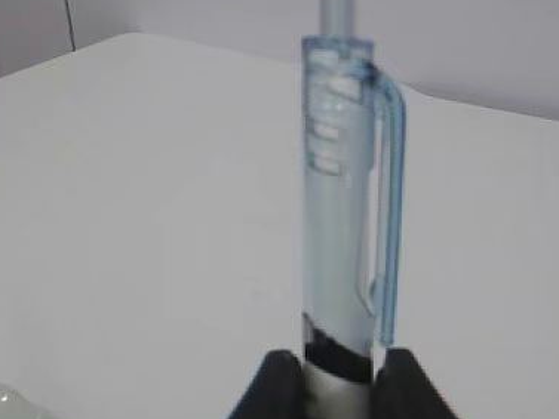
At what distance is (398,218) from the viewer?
1.870 feet

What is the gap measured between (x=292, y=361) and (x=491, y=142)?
2.056ft

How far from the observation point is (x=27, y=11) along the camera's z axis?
3.786 ft

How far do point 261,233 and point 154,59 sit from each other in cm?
44.3

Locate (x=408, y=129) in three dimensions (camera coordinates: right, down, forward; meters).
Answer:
(0.131, -0.081, 0.730)

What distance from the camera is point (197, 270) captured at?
521mm

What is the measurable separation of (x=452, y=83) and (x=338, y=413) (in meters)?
0.747

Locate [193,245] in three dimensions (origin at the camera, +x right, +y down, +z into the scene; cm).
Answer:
(-6.4, 2.7, 55.0)

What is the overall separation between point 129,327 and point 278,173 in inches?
9.00

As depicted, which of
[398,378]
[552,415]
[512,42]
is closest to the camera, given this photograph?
[398,378]

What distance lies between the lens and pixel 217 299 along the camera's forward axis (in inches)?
19.34

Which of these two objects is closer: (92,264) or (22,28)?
(92,264)

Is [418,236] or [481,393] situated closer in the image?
[481,393]

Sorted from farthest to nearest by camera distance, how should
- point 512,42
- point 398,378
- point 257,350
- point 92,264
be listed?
point 512,42, point 92,264, point 257,350, point 398,378

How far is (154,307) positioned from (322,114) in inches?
15.63

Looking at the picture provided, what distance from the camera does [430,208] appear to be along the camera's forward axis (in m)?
0.590

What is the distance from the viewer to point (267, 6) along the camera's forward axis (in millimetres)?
903

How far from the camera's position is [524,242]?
541mm

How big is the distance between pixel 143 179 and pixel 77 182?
0.178ft

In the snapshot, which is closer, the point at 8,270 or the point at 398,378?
the point at 398,378

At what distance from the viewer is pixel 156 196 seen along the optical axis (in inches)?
24.34

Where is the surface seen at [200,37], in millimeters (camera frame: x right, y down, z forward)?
(-103, -228, 983)

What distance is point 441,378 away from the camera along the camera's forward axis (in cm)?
41.7
